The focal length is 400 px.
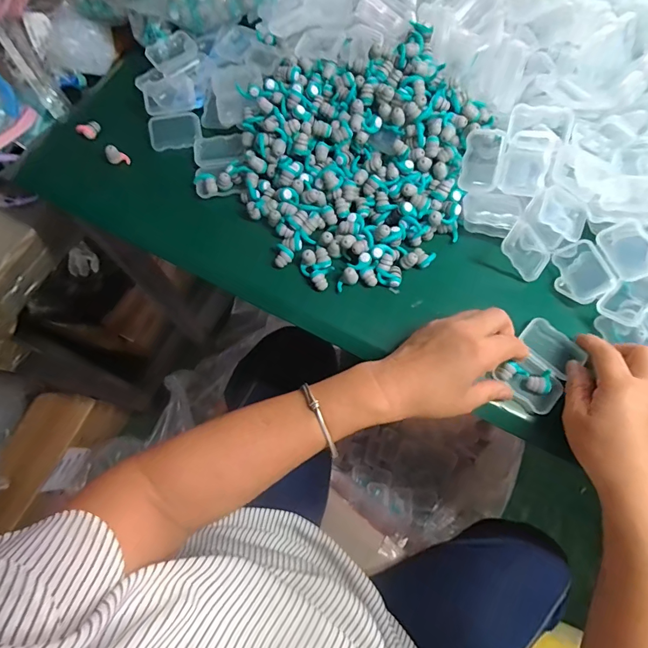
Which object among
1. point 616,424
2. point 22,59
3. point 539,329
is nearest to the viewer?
point 616,424

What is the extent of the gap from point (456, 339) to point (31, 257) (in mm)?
522

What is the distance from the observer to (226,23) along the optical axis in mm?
468

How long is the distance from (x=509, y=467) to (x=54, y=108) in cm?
80.1

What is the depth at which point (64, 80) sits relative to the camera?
47.9 centimetres

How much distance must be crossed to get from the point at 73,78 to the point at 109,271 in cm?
42.0

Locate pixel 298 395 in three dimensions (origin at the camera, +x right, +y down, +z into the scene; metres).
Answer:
(-0.020, 0.055, 0.306)

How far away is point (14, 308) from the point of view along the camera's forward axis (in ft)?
1.697

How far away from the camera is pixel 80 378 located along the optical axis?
0.897 m

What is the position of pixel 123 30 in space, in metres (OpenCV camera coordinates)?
(-0.261, -0.381, 0.518)

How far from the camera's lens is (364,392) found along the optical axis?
294 mm

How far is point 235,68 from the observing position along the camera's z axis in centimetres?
45.8

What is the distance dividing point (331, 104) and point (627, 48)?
1.106 feet

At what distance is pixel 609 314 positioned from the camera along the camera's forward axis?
0.362 m

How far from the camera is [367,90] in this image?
1.294 feet

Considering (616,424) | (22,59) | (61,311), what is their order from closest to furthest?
(616,424)
(22,59)
(61,311)

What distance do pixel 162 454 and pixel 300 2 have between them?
504 mm

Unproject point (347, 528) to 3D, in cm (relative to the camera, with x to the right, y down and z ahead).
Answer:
(3.1, 26.8, 52.3)

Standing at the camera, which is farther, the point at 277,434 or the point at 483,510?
the point at 483,510

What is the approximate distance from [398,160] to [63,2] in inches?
18.82

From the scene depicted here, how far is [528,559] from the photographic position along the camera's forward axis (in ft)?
1.548

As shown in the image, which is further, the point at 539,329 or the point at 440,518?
the point at 440,518

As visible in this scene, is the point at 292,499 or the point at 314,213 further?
the point at 292,499
